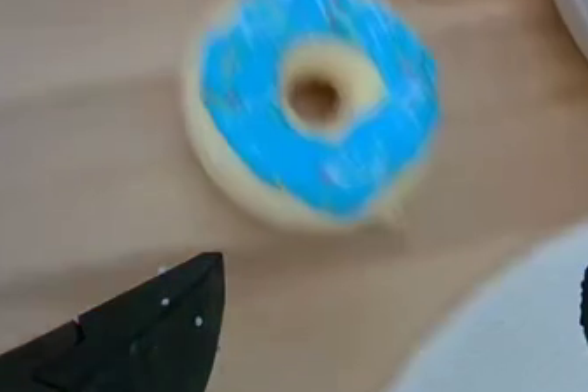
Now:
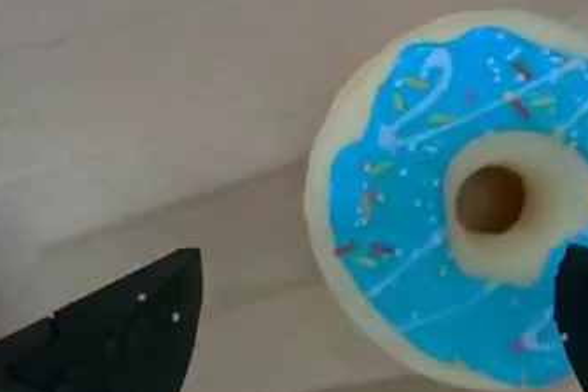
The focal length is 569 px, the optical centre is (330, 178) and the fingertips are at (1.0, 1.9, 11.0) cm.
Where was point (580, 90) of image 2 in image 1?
[372, 22]
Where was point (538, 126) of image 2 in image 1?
[344, 37]
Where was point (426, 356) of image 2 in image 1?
[258, 181]
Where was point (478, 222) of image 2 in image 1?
[307, 115]
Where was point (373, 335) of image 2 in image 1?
[219, 164]
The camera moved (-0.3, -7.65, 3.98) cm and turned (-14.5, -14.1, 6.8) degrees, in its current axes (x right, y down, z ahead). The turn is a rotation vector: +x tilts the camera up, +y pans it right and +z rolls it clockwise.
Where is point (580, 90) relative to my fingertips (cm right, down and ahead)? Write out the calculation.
In image 1: (372, 22)
Lens distortion: small
Without the rotation = (372, 22) rotated by (14.5, 14.1, -6.8) degrees = (501, -175)
Parallax in y = -175 − 90 = -265 px
Pixels from centre = -175 − 178 = -353 px
Depth = (focal length × move down − pixels from centre × move ahead) ÷ parallax = (569 × (-7.65) − (-353) × 3.98) ÷ (-265) = (-4352.85 − (-1404.94)) ÷ (-265) = -2947.91 ÷ (-265) = 11.1 cm
Right of the camera = (x − centre x) × depth ÷ focal length = (580 − 330) × 11.1 ÷ 569 = 4.9 cm
Down from the camera = (y − centre y) × depth ÷ focal length = (90 − 178) × 11.1 ÷ 569 = -1.7 cm
Offset = (right, down, depth) − fingertips = (4.9, -1.7, 11.1) − (1.0, 1.9, 11.0) = (3.9, -3.6, 0.1) cm
Would the fingertips close on that exact spot? no
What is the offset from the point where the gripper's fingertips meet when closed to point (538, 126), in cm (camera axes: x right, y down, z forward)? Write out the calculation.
In image 1: (344, 37)
Lens distortion: small
Without the rotation = (344, 37) rotated by (14.5, 14.1, -6.8) degrees = (469, -149)
Parallax in y = -149 − 126 = -275 px
Pixels from centre = -149 − 178 = -327 px
Depth = (focal length × move down − pixels from centre × move ahead) ÷ parallax = (569 × (-7.65) − (-327) × 3.98) ÷ (-275) = (-4352.85 − (-1301.46)) ÷ (-275) = -3051.39 ÷ (-275) = 11.1 cm
Right of the camera = (x − centre x) × depth ÷ focal length = (538 − 330) × 11.1 ÷ 569 = 4.1 cm
Down from the camera = (y − centre y) × depth ÷ focal length = (126 − 178) × 11.1 ÷ 569 = -1.0 cm
Offset = (right, down, depth) − fingertips = (4.1, -1.0, 11.1) − (1.0, 1.9, 11.0) = (3.1, -2.9, 0.1) cm
Would the fingertips close on that exact spot? no
